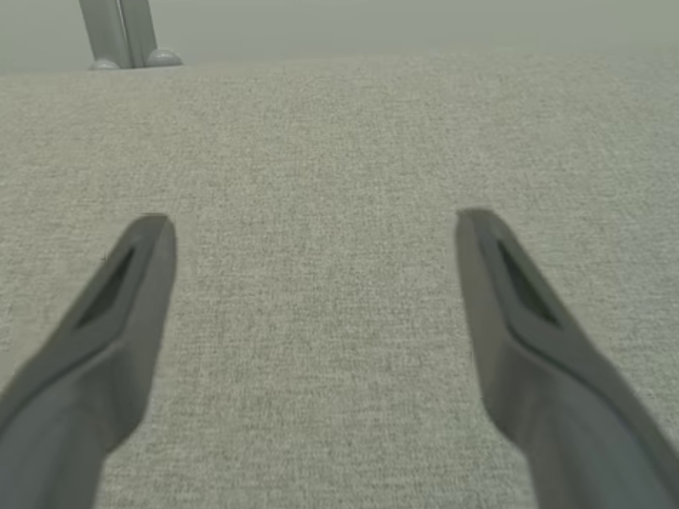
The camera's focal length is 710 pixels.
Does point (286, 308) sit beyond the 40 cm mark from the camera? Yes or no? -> No
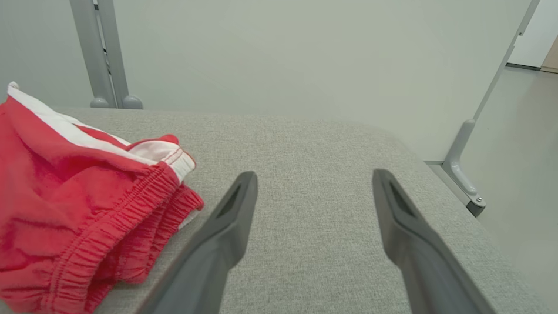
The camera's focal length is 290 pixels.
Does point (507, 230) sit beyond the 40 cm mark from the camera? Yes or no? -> Yes
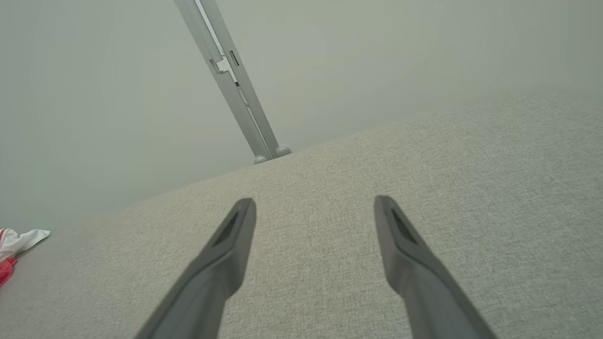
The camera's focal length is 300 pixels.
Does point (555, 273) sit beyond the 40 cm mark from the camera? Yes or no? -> No
